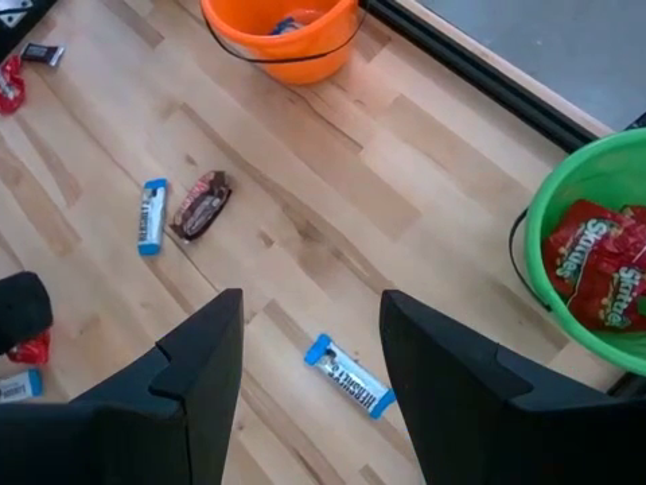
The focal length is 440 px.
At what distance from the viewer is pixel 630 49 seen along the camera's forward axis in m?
1.293

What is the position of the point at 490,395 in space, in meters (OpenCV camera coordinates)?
(0.024, 0.022, 0.066)

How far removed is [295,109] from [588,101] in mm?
1115

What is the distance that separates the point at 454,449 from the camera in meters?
0.077

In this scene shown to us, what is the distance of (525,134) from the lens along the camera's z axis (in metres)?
0.468

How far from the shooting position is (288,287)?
18.87 inches

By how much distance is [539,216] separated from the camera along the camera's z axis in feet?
1.050

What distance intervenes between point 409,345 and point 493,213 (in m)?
0.400

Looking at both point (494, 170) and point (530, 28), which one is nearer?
point (494, 170)

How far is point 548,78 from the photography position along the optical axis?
1316 mm

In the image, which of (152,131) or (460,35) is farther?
(152,131)

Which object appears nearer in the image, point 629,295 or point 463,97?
point 629,295

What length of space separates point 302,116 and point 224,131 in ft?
0.324

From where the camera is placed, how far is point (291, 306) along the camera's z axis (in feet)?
1.558

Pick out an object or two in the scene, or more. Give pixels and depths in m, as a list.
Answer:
- green basket [607, 256]: 0.390 m

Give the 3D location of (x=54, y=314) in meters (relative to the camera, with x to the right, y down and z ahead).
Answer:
(-0.341, 0.091, 0.523)

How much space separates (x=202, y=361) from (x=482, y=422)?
0.144 ft

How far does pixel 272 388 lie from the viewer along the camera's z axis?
46.1 cm
